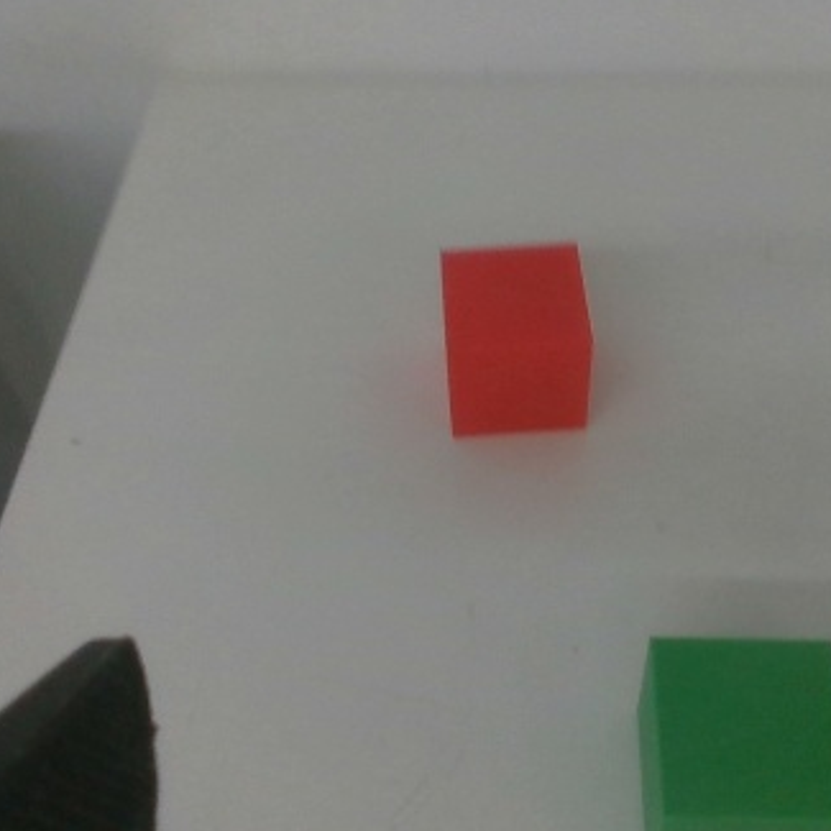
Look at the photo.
In standard pixel coordinates, does the green cube located at 745,735 have a smaller x-coordinate than the red cube located at 512,285?
=> No
If a cover slid in from the right edge of the image, would the red cube located at 512,285 be hidden before or after the green cube located at 745,735?
=> After
